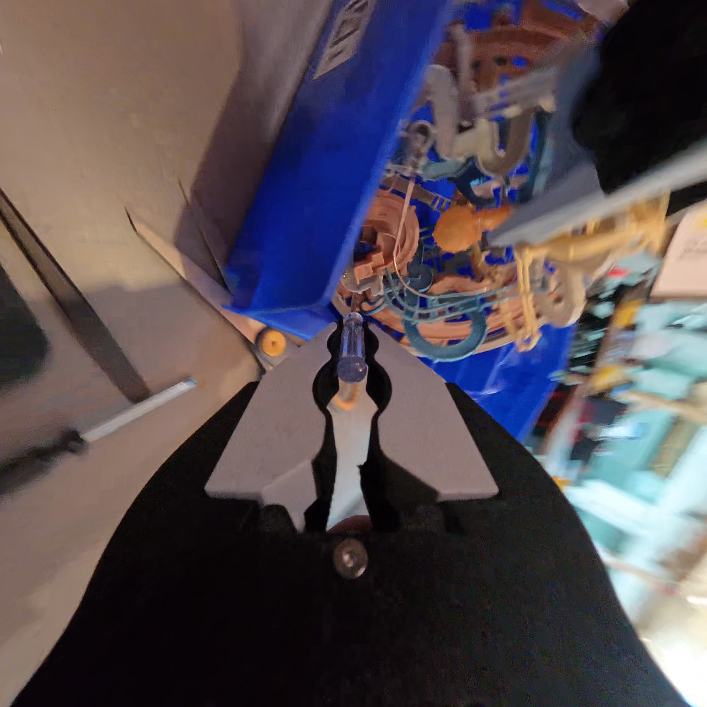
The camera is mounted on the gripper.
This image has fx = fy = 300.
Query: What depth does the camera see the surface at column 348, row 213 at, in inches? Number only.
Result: 4.0
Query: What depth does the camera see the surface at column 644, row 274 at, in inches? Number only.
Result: 119.2
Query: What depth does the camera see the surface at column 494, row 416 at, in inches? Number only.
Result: 18.2
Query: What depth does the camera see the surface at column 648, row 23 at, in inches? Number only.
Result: 3.2
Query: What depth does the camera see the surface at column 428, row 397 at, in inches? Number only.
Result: 3.5
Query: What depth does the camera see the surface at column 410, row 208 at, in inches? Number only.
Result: 7.1
